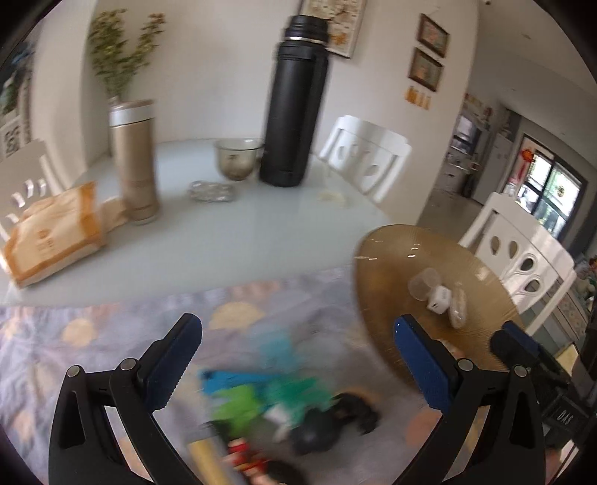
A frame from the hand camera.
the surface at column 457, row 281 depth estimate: 0.30 m
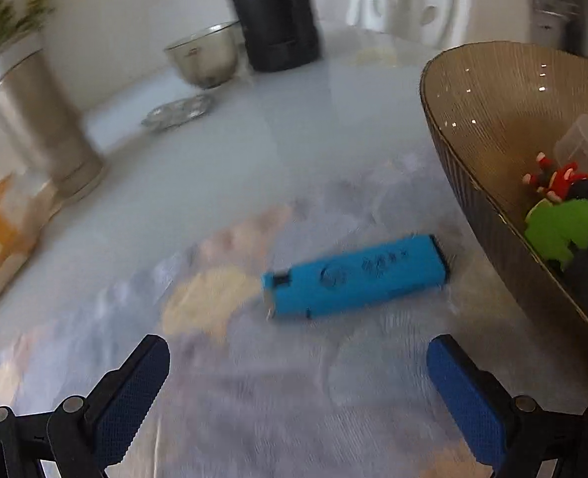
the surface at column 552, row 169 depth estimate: 0.13 m
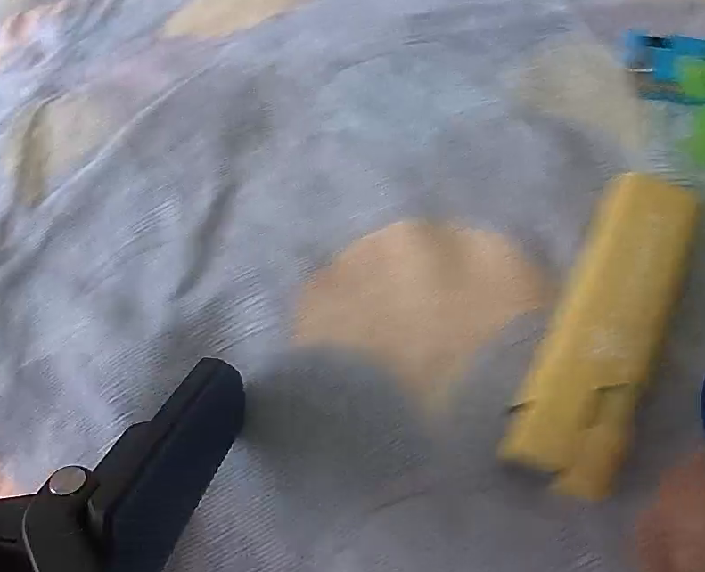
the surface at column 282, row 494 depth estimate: 0.11 m
